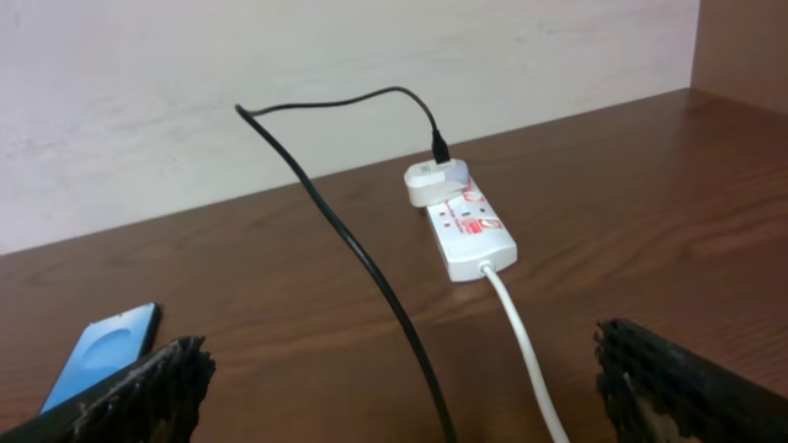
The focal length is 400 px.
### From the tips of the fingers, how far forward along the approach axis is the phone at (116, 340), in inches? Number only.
8.6

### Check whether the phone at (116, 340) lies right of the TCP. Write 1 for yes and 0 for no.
0

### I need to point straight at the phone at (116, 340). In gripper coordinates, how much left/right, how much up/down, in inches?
10.2 to the left; 7.3 down

